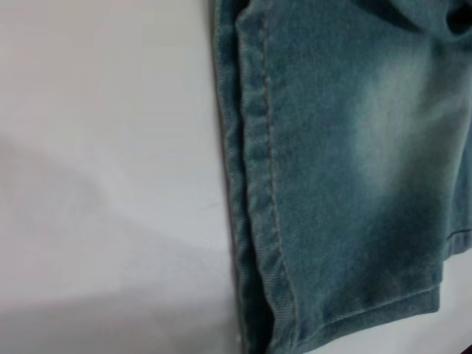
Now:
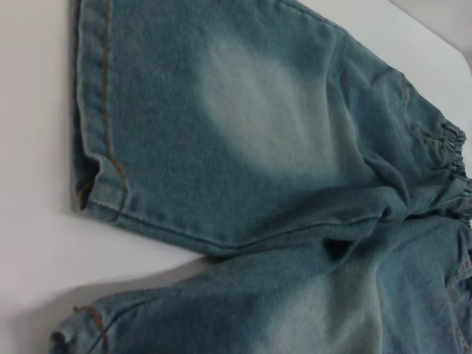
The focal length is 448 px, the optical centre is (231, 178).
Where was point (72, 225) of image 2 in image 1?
out of view
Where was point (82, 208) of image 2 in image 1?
out of view
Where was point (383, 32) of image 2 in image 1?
out of view
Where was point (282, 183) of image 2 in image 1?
out of view
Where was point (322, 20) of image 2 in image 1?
out of view
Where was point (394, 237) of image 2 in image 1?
out of view
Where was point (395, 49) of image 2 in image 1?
out of view
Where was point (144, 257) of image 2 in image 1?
out of view
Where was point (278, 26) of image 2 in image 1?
out of view
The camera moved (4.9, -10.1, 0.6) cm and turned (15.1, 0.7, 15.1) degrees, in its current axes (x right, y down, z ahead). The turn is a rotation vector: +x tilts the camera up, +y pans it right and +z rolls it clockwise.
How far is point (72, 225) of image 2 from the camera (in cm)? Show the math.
Match in image 1: out of view, so can't triangulate
Depth by eye ≈ 19.9 cm
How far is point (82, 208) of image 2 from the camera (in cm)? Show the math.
Match in image 1: out of view, so can't triangulate
Depth by eye ≈ 19.9 cm
